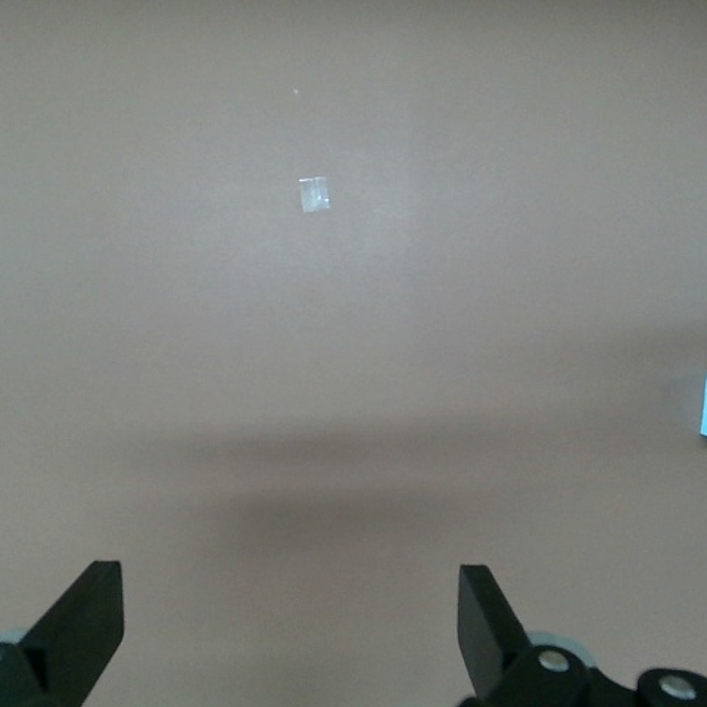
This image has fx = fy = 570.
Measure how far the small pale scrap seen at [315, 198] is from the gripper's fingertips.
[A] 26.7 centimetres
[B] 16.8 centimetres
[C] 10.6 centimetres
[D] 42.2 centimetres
D
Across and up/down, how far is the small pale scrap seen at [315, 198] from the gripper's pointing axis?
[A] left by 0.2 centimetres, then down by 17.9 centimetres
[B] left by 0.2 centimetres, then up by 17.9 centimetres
B
